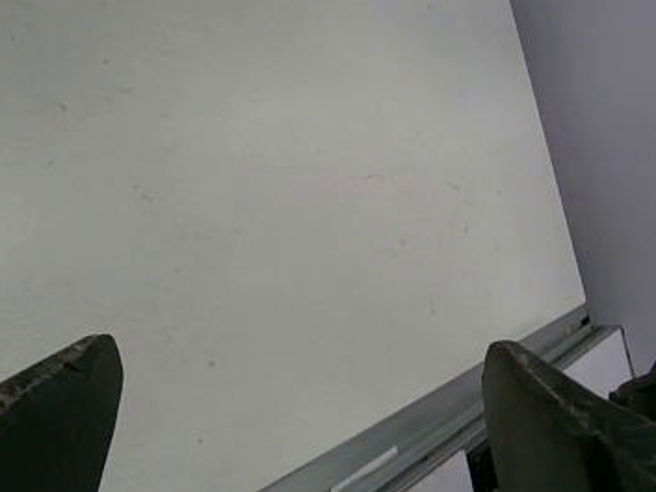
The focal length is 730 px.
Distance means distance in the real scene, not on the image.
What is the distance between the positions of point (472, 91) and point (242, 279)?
0.363 metres

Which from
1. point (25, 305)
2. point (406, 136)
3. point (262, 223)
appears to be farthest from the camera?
point (406, 136)

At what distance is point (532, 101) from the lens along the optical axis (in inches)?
30.55

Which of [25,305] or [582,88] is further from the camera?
[582,88]

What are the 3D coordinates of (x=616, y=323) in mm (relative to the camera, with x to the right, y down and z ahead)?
(326, 89, 823)

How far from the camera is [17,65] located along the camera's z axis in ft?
1.023

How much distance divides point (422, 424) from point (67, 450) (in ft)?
1.340

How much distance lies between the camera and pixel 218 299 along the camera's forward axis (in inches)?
14.65

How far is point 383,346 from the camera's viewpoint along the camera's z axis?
0.475m

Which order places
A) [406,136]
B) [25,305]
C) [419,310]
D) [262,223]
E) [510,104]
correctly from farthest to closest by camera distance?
1. [510,104]
2. [406,136]
3. [419,310]
4. [262,223]
5. [25,305]

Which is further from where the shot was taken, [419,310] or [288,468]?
[419,310]

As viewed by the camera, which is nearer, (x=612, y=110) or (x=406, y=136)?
(x=406, y=136)

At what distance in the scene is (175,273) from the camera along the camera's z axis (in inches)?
13.96

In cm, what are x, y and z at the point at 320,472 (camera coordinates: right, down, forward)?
(-0.4, 13.0, 41.3)

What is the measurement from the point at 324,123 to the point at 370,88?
7.3 cm

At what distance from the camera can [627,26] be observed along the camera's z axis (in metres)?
0.776

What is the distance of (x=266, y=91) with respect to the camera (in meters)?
0.438

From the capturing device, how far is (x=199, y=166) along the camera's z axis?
0.383m

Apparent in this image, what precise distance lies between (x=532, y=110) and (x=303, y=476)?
1.678 feet

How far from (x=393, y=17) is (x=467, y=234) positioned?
18.3 cm

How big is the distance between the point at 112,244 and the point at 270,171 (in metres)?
0.122

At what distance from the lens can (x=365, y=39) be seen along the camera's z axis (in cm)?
53.8

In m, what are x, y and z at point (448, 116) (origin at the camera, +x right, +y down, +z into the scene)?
(0.101, -0.109, 0.618)
